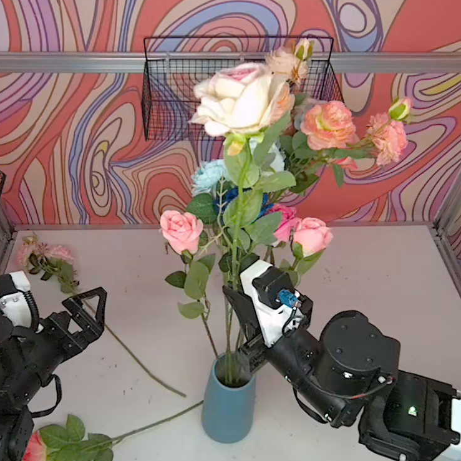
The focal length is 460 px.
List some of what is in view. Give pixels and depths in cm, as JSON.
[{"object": "large peach double rose stem", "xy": [329, 133], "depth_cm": 66.7}, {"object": "teal ceramic vase", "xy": [227, 417], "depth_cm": 89.1}]
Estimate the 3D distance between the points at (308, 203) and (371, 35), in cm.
43.3
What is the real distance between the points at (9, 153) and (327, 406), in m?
0.961
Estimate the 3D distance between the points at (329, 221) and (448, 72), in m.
0.450
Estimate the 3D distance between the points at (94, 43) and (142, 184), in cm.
36.0
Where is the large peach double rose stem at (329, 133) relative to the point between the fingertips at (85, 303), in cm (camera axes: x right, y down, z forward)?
36.6, -25.0, -3.6
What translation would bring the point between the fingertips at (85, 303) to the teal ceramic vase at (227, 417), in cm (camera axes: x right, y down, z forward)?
22.7, 23.5, 18.8
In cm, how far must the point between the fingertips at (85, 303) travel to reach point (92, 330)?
10.5
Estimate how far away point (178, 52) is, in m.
0.938
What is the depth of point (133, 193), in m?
1.207
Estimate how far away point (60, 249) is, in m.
1.113
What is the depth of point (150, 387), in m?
0.932
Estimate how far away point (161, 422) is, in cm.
89.0
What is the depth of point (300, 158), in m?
0.748
